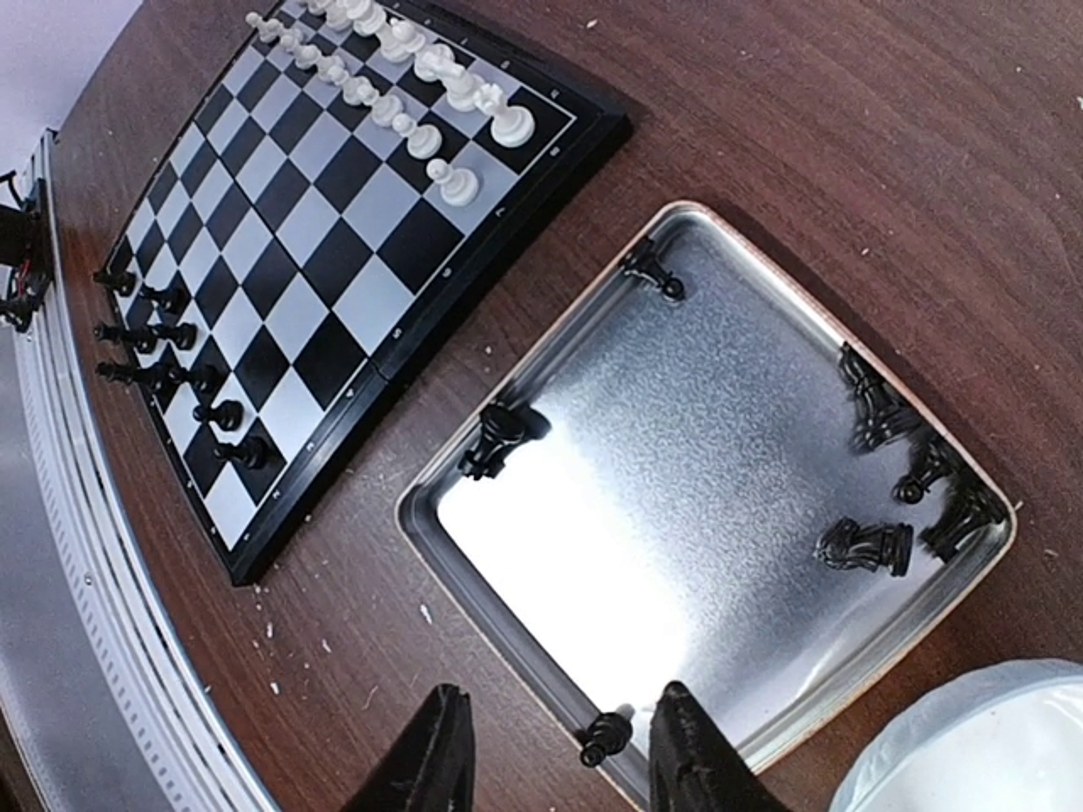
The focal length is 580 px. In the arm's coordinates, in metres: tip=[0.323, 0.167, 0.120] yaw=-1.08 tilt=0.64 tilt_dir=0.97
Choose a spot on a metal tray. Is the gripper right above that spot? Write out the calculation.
Metal tray: pixel (745, 425)
Where the gripper would land: (660, 595)
Error right in the image ~ 0.032 m
Error up in the image ~ 0.059 m
Image right, in the arm's axes = (cos(yaw), sin(yaw)) = (cos(-1.08), sin(-1.08)) = (0.471, -0.882)
Image up, in the arm's axes = (-sin(yaw), cos(yaw)) = (0.882, 0.471)
Move = error right * image right + error up * image up = 0.032 * (0.471, -0.882) + 0.059 * (0.882, 0.471) = (0.067, 0.000) m
Target = tip + move = (0.323, 0.167) + (0.067, 0.000) = (0.390, 0.167) m
Length of the move = sqrt(0.067**2 + 0.000**2) = 0.067 m
Lined up (within 0.02 m)? 0.067 >= 0.02, so no
